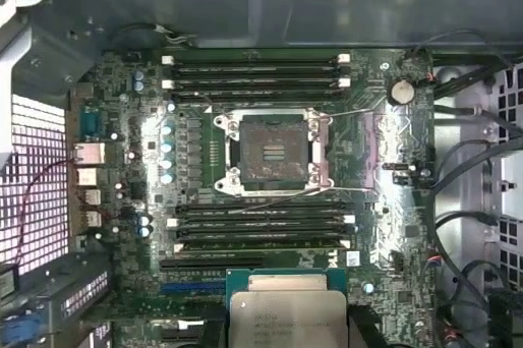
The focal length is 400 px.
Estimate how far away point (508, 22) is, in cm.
30.3
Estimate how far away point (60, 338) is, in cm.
25.0
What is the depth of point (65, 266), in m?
0.295
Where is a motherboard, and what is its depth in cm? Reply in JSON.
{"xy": [222, 159], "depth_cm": 35.3}
